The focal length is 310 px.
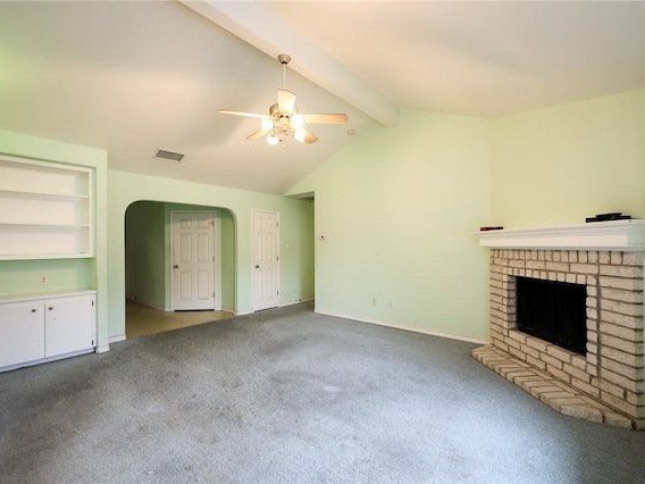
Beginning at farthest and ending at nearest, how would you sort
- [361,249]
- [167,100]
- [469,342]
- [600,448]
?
[361,249], [469,342], [167,100], [600,448]

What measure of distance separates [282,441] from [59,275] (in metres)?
3.61

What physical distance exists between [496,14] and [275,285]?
553cm

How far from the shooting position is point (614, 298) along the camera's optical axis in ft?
7.67

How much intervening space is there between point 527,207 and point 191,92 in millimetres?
3846

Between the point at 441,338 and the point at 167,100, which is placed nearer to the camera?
the point at 167,100

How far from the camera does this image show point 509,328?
3.46 metres

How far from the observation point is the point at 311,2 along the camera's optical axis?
7.54ft

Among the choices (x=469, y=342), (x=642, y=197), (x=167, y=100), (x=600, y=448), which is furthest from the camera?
(x=469, y=342)

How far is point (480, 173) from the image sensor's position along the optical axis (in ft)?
13.0

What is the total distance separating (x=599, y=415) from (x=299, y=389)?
2.34 m

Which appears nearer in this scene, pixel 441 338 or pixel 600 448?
pixel 600 448

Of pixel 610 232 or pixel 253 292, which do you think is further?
pixel 253 292

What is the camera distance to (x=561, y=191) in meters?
2.99

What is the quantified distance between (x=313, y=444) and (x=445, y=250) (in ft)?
10.3

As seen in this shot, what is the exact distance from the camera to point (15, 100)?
2.91 m

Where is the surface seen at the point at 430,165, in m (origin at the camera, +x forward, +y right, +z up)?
(4.44, 1.58, 1.12)

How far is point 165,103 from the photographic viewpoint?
335cm

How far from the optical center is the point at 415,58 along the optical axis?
2.80m

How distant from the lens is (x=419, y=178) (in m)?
4.57

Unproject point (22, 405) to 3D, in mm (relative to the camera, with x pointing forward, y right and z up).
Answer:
(2633, -2498, -1357)

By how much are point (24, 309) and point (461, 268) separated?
5.17 meters

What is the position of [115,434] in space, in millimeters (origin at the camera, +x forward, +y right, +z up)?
(2176, -1435, -1335)
